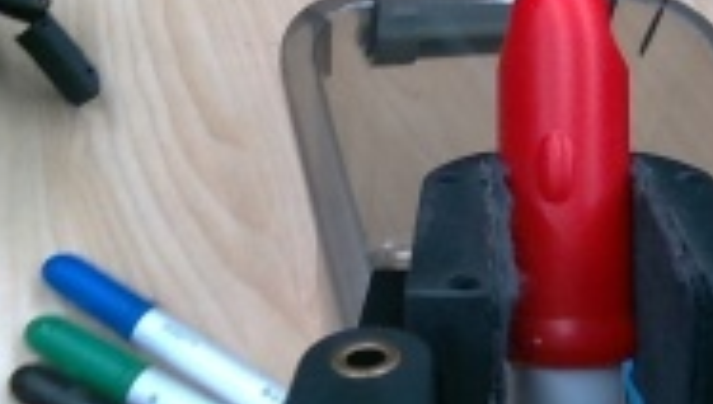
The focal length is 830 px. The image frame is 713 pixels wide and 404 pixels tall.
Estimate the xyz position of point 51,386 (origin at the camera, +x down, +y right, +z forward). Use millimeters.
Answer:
(63, -102, 306)

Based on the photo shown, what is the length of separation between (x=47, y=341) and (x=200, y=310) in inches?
2.19

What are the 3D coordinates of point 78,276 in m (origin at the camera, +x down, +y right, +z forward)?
(0.027, -0.102, 0.334)

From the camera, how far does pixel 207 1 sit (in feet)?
1.530

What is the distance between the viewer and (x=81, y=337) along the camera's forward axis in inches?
12.54

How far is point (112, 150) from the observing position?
1.294 ft

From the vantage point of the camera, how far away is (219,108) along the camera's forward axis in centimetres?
41.8

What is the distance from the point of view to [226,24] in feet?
1.496

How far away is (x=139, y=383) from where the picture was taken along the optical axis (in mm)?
310

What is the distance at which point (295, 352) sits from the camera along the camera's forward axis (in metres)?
0.339

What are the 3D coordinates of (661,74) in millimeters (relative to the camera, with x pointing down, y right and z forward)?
(-50, 119, 308)

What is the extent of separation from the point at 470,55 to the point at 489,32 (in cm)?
1.2

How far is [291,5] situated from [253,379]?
234 millimetres

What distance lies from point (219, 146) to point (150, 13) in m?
0.100

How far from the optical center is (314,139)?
236 millimetres

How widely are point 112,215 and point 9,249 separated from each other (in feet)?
0.131

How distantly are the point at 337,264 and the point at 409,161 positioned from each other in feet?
0.449

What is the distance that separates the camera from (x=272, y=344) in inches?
13.38
